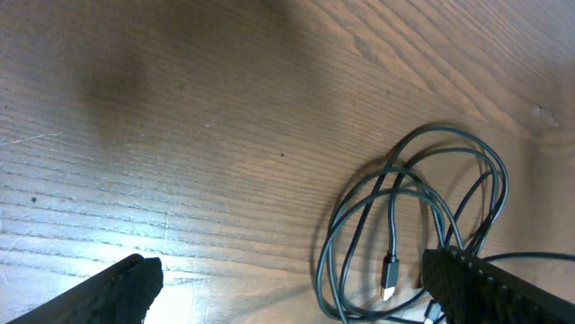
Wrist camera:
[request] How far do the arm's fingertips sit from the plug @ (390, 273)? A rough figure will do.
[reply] About 21 centimetres.
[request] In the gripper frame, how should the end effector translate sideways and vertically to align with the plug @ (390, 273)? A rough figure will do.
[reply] 9 centimetres to the right; 14 centimetres down.
